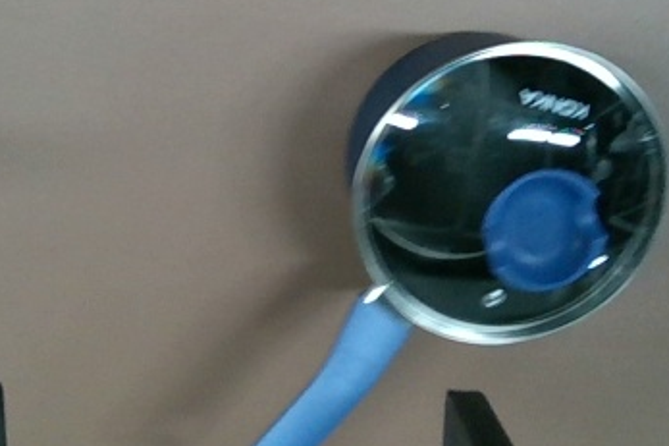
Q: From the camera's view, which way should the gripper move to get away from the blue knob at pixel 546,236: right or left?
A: Left.
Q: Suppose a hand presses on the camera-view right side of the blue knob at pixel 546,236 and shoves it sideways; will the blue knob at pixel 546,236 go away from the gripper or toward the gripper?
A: Toward the gripper.
